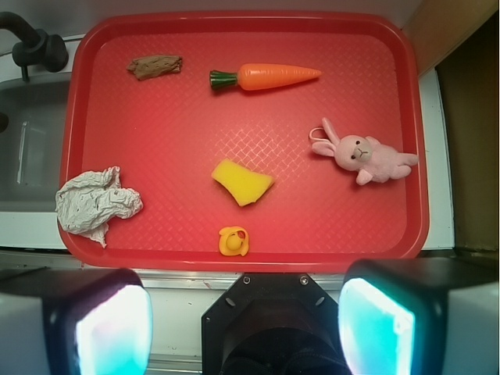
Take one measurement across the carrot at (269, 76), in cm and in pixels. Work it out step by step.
Physical size ≈ 14.6 cm
Edges: (210, 76), (317, 76)
Apparent size = 317 - 210 = 107 px
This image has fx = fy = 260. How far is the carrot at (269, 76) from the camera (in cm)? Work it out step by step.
Depth = focal length · physical size / apparent size = 260 · 14.6 / 107 = 35.5 cm
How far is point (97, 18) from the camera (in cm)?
36.1
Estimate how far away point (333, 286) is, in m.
0.320
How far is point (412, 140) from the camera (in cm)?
32.6
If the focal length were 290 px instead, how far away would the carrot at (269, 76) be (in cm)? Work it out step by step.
Depth = focal length · physical size / apparent size = 290 · 14.6 / 107 = 39.6 cm
